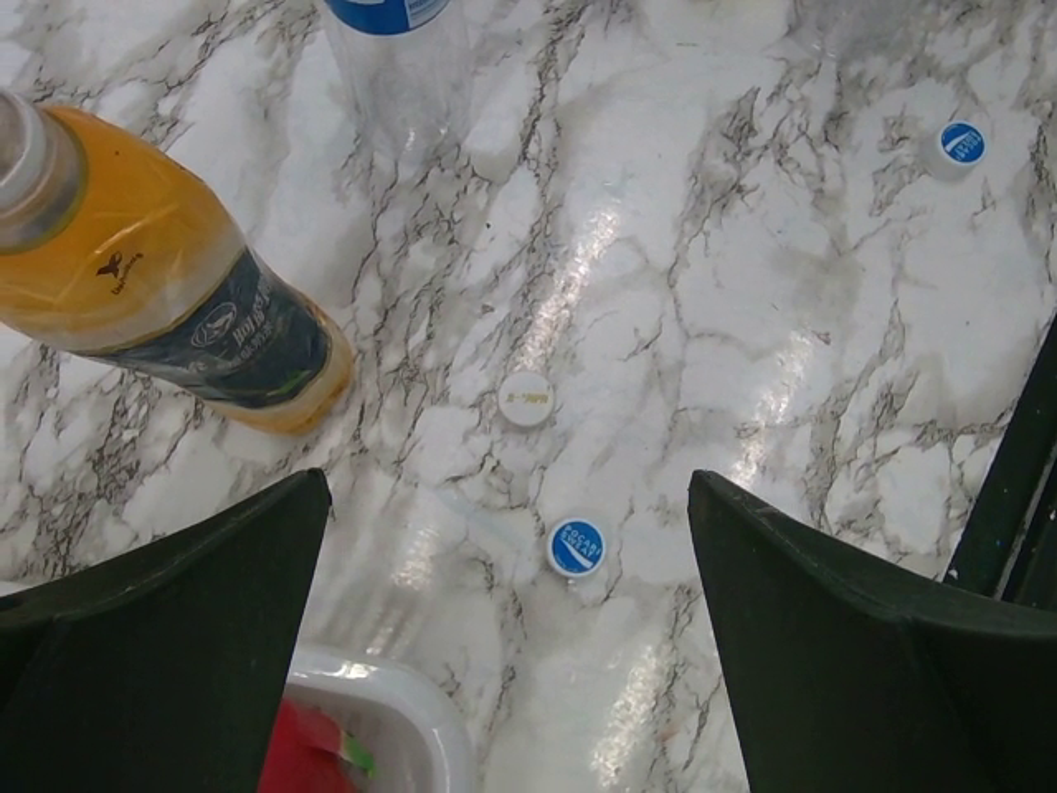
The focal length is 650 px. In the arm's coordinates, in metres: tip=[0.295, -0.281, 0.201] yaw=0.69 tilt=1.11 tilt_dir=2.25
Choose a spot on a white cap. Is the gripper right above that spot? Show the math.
White cap: at (526, 395)
Going straight down, the gripper lands at: (514, 524)
Offset right in the picture ≈ 0.006 m
Offset up in the picture ≈ 0.064 m
Picture right, in the arm's axes = (cos(yaw), sin(yaw)) = (cos(0.69), sin(0.69)) = (0.771, 0.637)
Picture up, in the arm's axes = (-sin(yaw), cos(yaw)) = (-0.637, 0.771)
Move = offset right · picture right + offset up · picture up = 0.006 · (0.771, 0.637) + 0.064 · (-0.637, 0.771) = (-0.036, 0.053) m
Target = tip + move = (0.295, -0.281) + (-0.036, 0.053) = (0.259, -0.228) m
Distance to move = √((-0.036)² + 0.053²) = 0.064 m
Lined up (within 0.02 m)? 0.064 ≥ 0.02, so no
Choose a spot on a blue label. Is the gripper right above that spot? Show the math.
Blue label: at (963, 141)
Going straight down, the gripper lands at: (514, 524)
Offset right in the picture ≈ 0.251 m
Offset up in the picture ≈ 0.209 m
Picture right, in the arm's axes = (cos(yaw), sin(yaw)) = (cos(0.69), sin(0.69)) = (0.771, 0.637)
Picture up, in the arm's axes = (-sin(yaw), cos(yaw)) = (-0.637, 0.771)
Move = offset right · picture right + offset up · picture up = 0.251 · (0.771, 0.637) + 0.209 · (-0.637, 0.771) = (0.060, 0.321) m
Target = tip + move = (0.295, -0.281) + (0.060, 0.321) = (0.355, 0.040) m
Distance to move = √(0.060² + 0.321²) = 0.327 m
Lined up (within 0.02 m)? 0.327 ≥ 0.02, so no
